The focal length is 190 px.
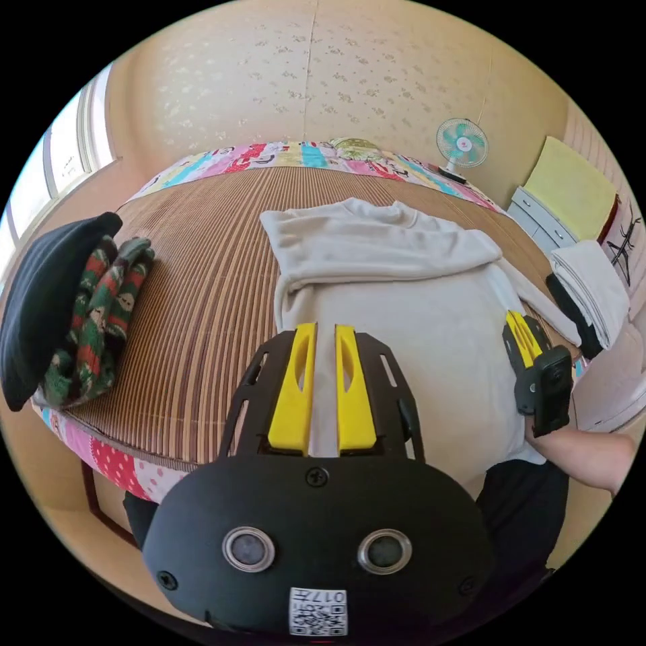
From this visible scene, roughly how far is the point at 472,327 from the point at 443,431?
0.537ft

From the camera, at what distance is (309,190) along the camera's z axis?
0.438 meters

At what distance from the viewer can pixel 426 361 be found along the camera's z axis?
20.4 centimetres

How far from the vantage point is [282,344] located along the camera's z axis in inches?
4.09

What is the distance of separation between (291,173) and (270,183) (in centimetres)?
12.5

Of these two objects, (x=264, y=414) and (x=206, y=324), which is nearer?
(x=264, y=414)

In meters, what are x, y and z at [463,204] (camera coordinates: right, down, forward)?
(0.617, -0.549, 0.588)

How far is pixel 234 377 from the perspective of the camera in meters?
0.178

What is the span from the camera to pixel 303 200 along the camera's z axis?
40.1 cm

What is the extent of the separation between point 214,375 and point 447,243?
0.450 metres

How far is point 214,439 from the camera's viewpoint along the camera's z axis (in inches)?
5.62

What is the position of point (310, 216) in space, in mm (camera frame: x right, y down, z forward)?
(-23, -189, 286)

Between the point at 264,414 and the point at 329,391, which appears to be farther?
the point at 329,391

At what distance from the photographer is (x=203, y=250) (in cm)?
27.8

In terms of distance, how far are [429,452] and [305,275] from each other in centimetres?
24.1

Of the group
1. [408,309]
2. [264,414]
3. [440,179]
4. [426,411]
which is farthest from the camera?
[440,179]

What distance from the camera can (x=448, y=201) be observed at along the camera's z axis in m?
0.559

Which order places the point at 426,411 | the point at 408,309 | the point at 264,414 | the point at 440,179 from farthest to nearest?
the point at 440,179 > the point at 408,309 > the point at 426,411 > the point at 264,414

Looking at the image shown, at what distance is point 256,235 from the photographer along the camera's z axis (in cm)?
30.4

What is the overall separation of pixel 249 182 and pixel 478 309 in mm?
686

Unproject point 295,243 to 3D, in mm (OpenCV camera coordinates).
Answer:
(-42, -126, 261)

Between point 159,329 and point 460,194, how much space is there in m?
1.258
